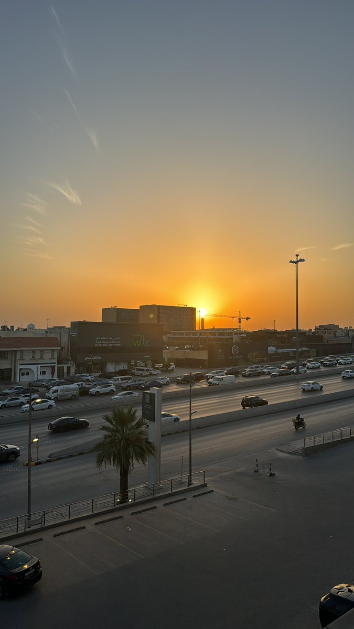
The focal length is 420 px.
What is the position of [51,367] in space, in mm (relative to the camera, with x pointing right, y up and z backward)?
(-22580, -9549, -74875)

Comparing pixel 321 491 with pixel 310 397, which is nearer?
pixel 321 491

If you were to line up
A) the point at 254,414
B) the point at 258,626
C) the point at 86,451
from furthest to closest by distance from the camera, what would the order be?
1. the point at 254,414
2. the point at 86,451
3. the point at 258,626

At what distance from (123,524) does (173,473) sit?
32.4ft

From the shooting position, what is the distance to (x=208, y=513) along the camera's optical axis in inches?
873

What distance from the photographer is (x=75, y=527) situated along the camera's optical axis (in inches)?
800

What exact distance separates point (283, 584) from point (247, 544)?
10.6 feet

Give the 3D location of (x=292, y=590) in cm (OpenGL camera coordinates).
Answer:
(410, -979, -1477)

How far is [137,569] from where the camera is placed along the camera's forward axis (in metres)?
16.2

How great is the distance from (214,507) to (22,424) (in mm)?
29556

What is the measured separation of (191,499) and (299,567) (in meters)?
8.89

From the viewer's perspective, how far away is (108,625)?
509 inches

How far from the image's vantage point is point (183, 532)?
773 inches

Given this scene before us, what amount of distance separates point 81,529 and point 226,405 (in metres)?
35.1

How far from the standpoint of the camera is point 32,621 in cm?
1320

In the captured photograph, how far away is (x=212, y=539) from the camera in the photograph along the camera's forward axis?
747 inches

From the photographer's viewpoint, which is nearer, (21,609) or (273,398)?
(21,609)

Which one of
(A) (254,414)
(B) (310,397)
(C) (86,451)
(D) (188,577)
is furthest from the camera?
(B) (310,397)

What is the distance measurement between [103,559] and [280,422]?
104 ft

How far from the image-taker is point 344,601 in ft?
41.0

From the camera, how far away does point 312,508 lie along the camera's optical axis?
22578 mm

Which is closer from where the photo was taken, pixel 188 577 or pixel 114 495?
pixel 188 577

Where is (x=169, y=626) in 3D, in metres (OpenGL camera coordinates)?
(-0.23, -9.65, -12.89)
